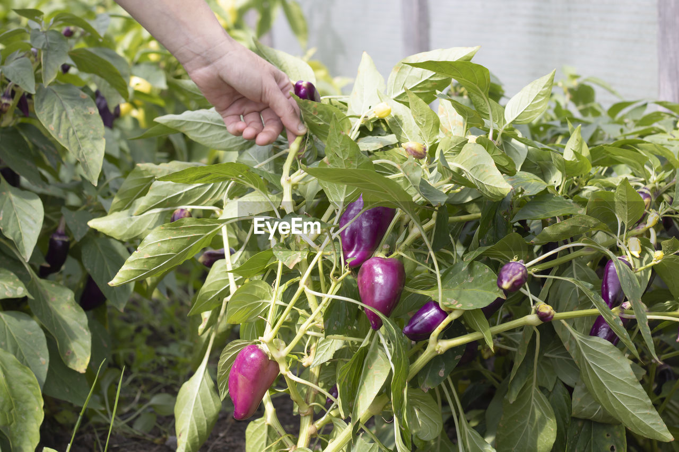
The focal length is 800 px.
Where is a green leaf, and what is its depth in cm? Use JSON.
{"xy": [614, 383], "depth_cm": 80.9}
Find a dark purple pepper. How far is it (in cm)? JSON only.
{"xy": [363, 231], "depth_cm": 78.9}
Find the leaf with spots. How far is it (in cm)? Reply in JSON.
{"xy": [73, 125], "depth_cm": 114.9}
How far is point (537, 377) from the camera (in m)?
0.928
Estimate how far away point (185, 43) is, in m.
1.005
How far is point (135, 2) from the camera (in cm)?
97.7
